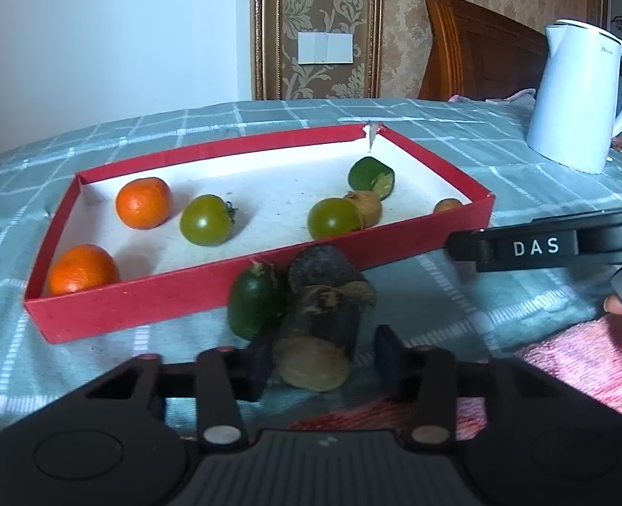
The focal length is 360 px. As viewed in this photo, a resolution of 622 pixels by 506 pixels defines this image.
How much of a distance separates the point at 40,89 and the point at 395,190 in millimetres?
863

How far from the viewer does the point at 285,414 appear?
0.451 ft

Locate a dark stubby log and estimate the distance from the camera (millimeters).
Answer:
[320, 331], 131 millimeters

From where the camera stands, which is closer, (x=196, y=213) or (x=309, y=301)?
(x=309, y=301)

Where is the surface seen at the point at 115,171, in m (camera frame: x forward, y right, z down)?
(0.292, -0.184, -0.075)

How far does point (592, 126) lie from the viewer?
38.2cm

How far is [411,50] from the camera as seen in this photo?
104.6cm

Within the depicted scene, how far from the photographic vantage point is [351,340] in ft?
0.449

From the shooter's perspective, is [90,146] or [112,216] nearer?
[112,216]

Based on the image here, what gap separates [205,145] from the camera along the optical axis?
1.048ft

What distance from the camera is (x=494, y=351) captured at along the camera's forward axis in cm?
16.4

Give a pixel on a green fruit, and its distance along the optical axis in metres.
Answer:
(253, 300), 0.158 metres

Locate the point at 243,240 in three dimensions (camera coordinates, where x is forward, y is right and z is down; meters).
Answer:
(0.243, -0.047, -0.009)

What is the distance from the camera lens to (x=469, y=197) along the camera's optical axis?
0.265 metres

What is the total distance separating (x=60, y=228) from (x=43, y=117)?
0.717 meters

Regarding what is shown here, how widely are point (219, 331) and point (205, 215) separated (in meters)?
0.079

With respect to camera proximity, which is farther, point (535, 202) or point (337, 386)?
point (535, 202)

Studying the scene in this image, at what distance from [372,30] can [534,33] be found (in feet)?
3.709

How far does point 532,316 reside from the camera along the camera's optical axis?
0.599 feet
